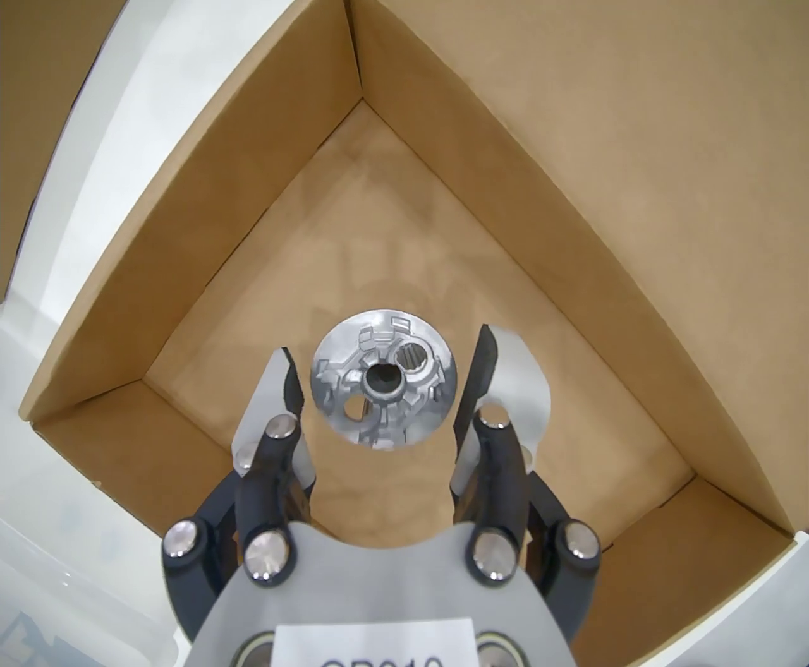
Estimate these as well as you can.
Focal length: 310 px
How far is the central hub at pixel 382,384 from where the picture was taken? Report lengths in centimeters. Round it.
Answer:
11
